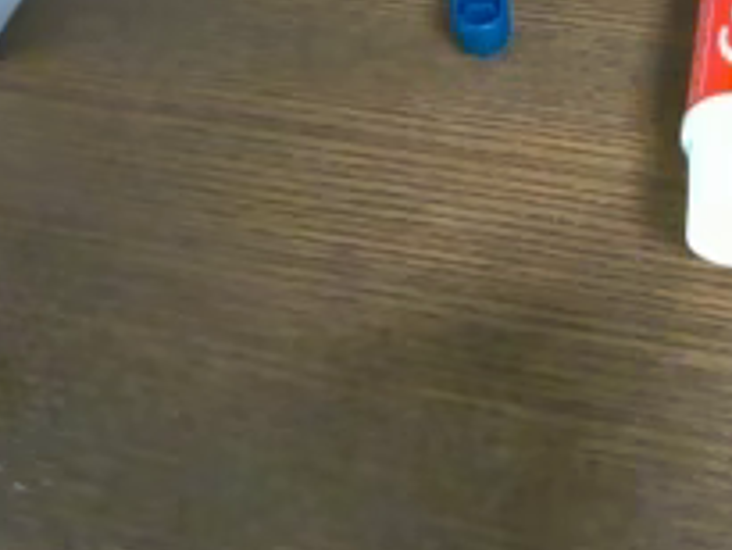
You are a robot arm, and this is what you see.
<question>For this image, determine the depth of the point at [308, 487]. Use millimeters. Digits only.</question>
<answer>192</answer>
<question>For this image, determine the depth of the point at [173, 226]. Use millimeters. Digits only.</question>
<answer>217</answer>
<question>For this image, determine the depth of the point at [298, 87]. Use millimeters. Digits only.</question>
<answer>225</answer>
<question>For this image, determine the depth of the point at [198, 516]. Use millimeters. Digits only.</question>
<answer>194</answer>
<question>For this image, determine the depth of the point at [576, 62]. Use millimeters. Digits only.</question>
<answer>217</answer>
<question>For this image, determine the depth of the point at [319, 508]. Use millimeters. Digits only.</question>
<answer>190</answer>
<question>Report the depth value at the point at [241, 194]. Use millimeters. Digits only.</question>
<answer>217</answer>
